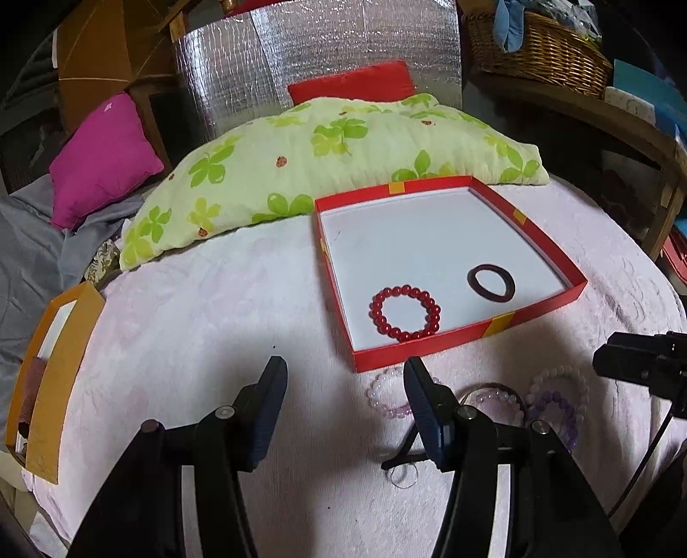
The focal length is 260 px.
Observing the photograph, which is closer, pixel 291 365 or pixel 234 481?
pixel 234 481

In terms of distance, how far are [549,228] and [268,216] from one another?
0.447 meters

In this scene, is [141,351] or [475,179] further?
[475,179]

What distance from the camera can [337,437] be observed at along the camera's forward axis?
0.171 m

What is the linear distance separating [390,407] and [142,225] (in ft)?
1.663

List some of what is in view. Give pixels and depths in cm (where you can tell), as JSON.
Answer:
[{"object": "pale pink bead bracelet", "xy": [376, 398]}, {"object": "dark maroon ring band", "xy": [490, 280]}, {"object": "magenta cushion", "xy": [99, 159]}, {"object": "black clip", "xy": [404, 451], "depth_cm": 15.5}, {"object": "purple bead bracelet", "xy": [563, 403]}, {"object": "orange box", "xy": [47, 386]}]

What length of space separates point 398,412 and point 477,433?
0.121 meters

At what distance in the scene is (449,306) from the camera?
22.9cm

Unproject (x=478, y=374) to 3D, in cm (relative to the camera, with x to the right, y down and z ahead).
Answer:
(10.9, 6.3, 18.4)

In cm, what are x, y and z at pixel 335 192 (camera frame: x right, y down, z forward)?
(-1.2, -15.6, 38.0)

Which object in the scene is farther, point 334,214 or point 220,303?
point 334,214

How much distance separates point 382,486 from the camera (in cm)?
14.2

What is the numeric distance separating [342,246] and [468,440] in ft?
0.898

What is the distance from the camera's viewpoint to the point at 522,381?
170 millimetres

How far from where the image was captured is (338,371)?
21.0 centimetres

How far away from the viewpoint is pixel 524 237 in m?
0.282

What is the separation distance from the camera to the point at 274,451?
0.550ft

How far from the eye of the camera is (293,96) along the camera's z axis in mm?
696
